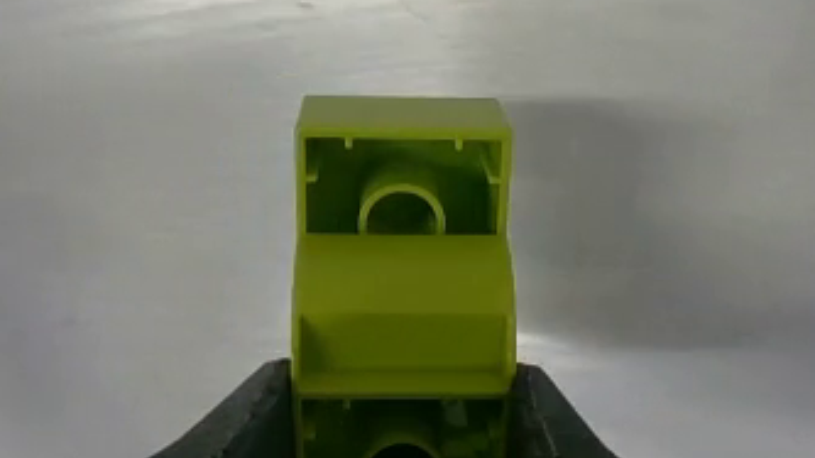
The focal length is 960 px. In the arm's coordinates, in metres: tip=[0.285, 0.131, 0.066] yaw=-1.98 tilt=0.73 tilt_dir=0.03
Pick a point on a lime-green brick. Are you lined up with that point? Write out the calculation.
Lime-green brick: at (402, 324)
Going straight down, the gripper lands at: (402, 388)
Error right in the image ≈ 0.006 m
Error up in the image ≈ 0.014 m
Image right, in the arm's axes = (cos(yaw), sin(yaw)) = (cos(-1.98), sin(-1.98)) = (-0.398, -0.917)
Image up, in the arm's axes = (-sin(yaw), cos(yaw)) = (0.917, -0.398)
Move = error right × image right + error up × image up = 0.006 × (-0.398, -0.917) + 0.014 × (0.917, -0.398) = (0.010, -0.011) m
New position = tip + move = (0.285, 0.131) + (0.010, -0.011) = (0.295, 0.120) m
Length of the move = √(0.010² + (-0.011)²) = 0.015 m
Lined up (within 0.02 m)? 0.015 < 0.02, so yes
